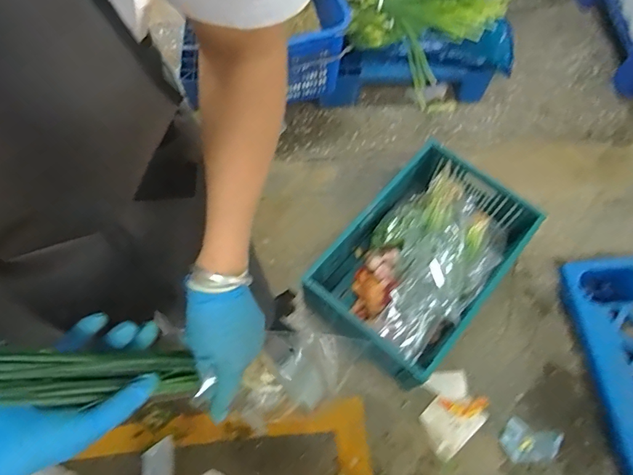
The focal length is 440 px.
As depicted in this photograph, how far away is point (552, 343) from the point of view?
1277 mm

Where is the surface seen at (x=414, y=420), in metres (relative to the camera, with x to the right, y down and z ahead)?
(0.272, 0.510, 1.217)

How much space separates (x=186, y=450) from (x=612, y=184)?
1684 millimetres

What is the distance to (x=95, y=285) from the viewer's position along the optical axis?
18.41 inches

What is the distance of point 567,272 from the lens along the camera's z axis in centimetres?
128.6

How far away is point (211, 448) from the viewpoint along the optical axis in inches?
47.45

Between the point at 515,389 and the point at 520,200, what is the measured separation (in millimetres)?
531

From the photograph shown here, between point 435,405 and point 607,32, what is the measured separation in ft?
5.32

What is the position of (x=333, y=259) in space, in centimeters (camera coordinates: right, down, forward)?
(5.0, 6.7, 130.3)

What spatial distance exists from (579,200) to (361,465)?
119.0cm

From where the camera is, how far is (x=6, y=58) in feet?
0.60

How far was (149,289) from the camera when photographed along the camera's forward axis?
496mm

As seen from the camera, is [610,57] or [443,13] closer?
[443,13]

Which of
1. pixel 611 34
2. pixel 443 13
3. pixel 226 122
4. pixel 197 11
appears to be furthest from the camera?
pixel 611 34

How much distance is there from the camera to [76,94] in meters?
0.21

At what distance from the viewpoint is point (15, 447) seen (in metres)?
0.32

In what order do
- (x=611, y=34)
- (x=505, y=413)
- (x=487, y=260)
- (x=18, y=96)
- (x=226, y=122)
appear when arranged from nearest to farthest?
(x=18, y=96)
(x=226, y=122)
(x=505, y=413)
(x=487, y=260)
(x=611, y=34)

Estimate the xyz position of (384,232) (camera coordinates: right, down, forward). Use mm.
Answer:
(198, -13, 1270)

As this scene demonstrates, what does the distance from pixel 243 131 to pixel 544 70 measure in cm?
175.5

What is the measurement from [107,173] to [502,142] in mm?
1660

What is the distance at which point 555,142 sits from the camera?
5.455 feet

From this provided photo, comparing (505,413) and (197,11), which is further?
(505,413)

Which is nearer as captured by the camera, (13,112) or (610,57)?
(13,112)
